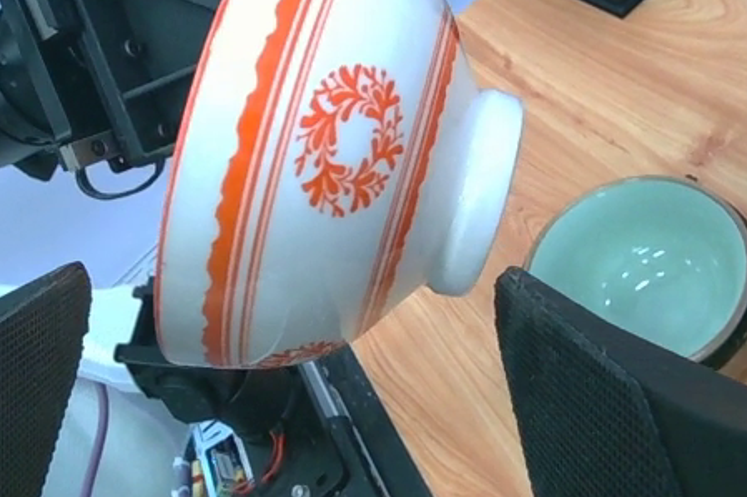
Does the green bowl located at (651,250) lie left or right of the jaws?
Right, I think.
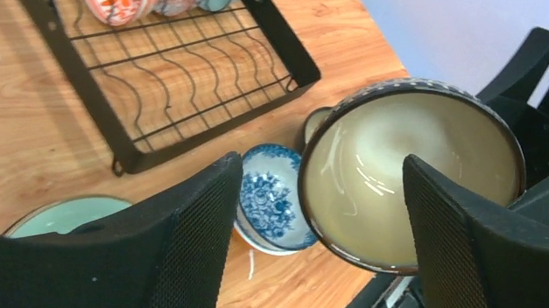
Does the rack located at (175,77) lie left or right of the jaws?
Left, I think.
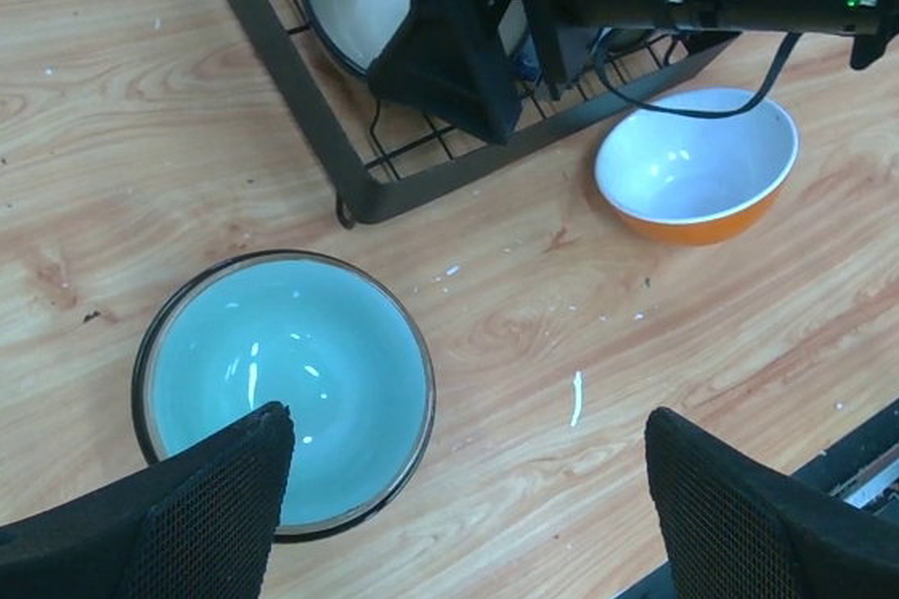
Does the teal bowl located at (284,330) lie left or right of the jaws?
Left, I think.
